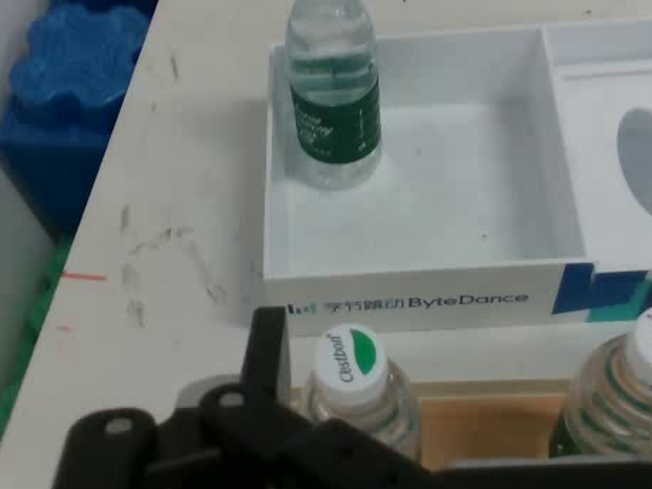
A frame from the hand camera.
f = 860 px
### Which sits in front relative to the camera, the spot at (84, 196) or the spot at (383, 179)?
In the depth comparison of the spot at (84, 196) and the spot at (383, 179), the closer one is the spot at (383, 179).

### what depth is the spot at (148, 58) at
From the viewpoint of this photo, the spot at (148, 58) is 28.5 inches away.

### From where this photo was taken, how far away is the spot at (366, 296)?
The z-distance from the camera to the spot at (366, 296) is 20.9 inches.

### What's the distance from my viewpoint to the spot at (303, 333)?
From where the picture was taken, the spot at (303, 333) is about 22.5 inches away.

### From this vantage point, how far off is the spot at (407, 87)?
Relative to the camera, the spot at (407, 87) sits at a depth of 25.7 inches.

